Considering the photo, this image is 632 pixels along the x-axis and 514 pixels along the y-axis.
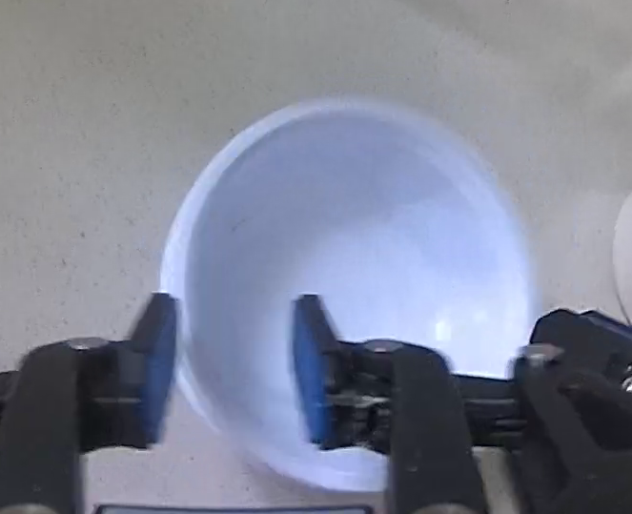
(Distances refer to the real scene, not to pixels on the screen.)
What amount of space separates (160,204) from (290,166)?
0.09 metres

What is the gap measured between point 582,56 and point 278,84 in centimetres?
18.9

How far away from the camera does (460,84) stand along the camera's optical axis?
1.070 ft

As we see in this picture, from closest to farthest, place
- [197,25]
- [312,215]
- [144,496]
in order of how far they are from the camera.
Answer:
[312,215] < [144,496] < [197,25]

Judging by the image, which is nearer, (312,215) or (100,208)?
(312,215)

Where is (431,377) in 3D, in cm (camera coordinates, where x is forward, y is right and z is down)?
(10.0, 1.6, 1.7)

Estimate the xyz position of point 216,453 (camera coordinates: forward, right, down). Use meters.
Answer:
(0.248, -0.034, 0.071)

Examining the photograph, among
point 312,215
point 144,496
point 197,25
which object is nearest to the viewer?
point 312,215

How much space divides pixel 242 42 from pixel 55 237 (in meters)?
0.11

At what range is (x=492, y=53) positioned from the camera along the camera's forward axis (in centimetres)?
33.9

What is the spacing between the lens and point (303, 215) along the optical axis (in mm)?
199

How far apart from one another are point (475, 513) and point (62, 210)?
207mm

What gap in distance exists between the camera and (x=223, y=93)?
0.28 meters

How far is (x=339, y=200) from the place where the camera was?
0.671 ft

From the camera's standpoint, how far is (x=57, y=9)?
0.828 ft

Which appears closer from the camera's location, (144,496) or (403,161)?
(403,161)

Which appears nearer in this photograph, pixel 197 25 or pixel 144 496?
pixel 144 496

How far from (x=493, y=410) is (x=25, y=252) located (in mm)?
186

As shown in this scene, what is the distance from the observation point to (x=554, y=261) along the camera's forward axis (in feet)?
1.08

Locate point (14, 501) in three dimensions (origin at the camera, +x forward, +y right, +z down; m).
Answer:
(0.064, -0.029, 0.026)

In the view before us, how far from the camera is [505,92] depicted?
33.7 centimetres

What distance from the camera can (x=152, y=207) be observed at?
255mm

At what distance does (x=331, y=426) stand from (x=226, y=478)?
148 mm
